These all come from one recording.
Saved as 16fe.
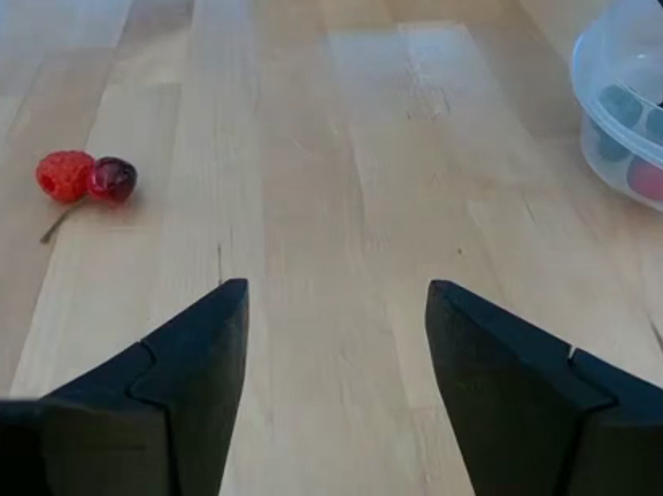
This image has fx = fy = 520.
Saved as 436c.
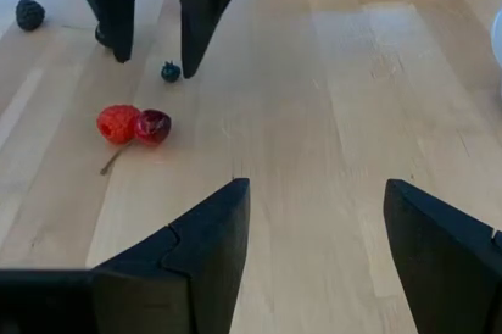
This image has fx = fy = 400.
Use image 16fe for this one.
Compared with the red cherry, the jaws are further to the right in the image.
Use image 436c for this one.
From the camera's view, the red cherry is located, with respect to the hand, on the left.
